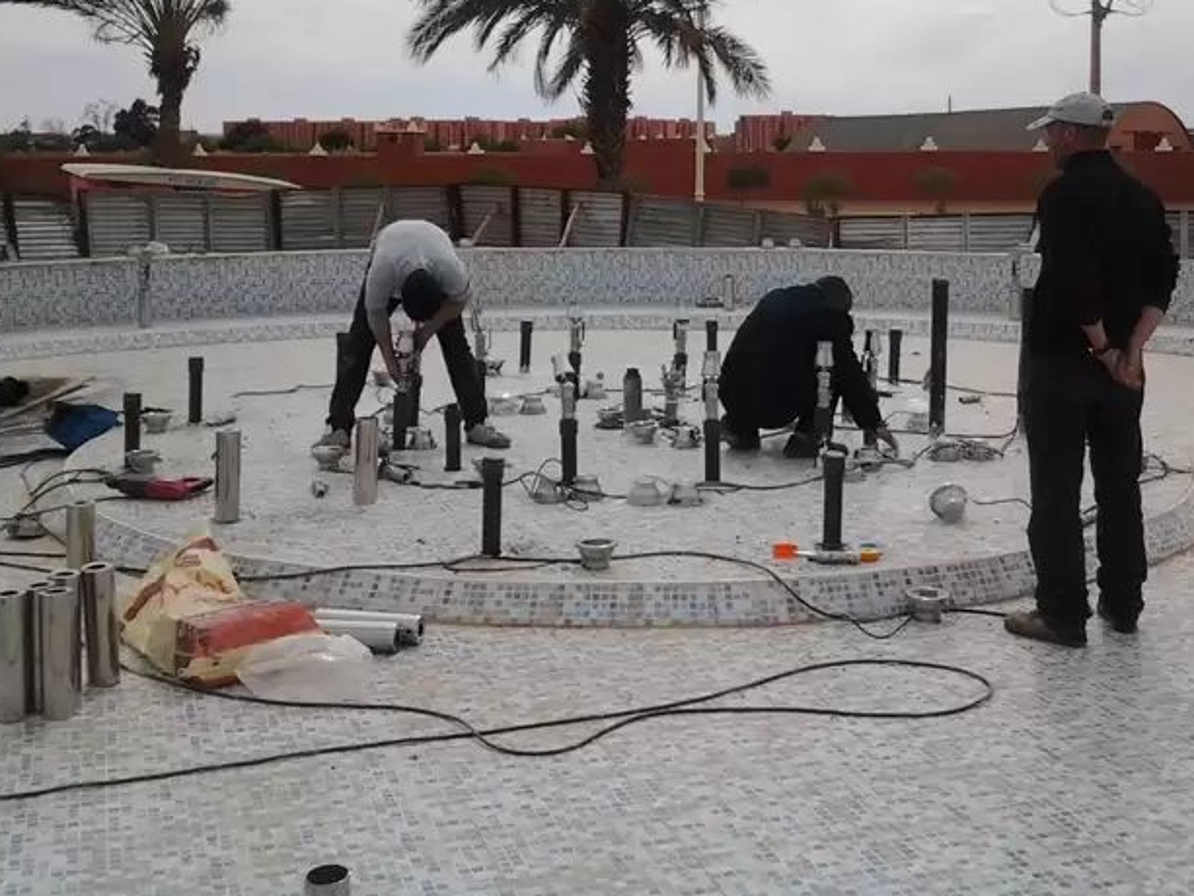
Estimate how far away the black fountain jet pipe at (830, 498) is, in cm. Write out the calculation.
Endpoints: (834, 445), (831, 552)
True size ≈ 35.2 cm
Size in pixels = √((834 - 831)² + (552 - 445)²) = 107 px
Focal length ≈ 1400 px
Distance from the camera = focal length × true size / size in pixels = 1400 × 35.2 / 107 = 460.6 cm
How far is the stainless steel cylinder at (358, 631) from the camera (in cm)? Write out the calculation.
Endpoints: (317, 622), (400, 628)
True size ≈ 23.6 cm
Size in pixels = √((400 - 317)² + (628 - 622)²) = 83 px
Distance from the camera = focal length × true size / size in pixels = 1400 × 23.6 / 83 = 398.1 cm
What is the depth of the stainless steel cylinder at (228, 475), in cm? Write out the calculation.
Endpoints: (228, 427), (225, 524)
True size ≈ 34.7 cm
Size in pixels = √((228 - 225)² + (524 - 427)²) = 97 px
Distance from the camera = focal length × true size / size in pixels = 1400 × 34.7 / 97 = 500.8 cm
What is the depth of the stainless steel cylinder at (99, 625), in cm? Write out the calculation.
Endpoints: (96, 561), (104, 688)
True size ≈ 33.2 cm
Size in pixels = √((104 - 96)² + (688 - 561)²) = 127 px
Distance from the camera = focal length × true size / size in pixels = 1400 × 33.2 / 127 = 366.0 cm
